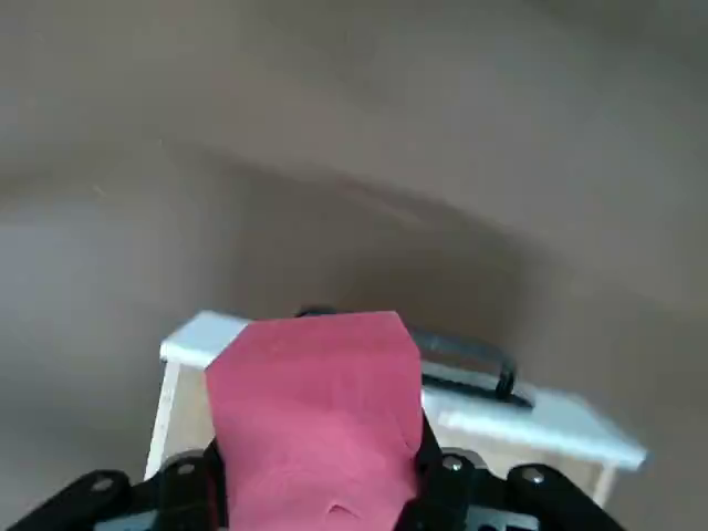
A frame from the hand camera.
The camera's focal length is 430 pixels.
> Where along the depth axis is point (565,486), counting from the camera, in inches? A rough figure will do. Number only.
4
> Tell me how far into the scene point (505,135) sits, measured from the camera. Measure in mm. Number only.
417
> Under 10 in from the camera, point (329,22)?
Nope.
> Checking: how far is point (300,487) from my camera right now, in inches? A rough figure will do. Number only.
5
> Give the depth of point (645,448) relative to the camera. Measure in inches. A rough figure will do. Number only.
19
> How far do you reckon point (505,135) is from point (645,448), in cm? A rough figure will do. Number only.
39
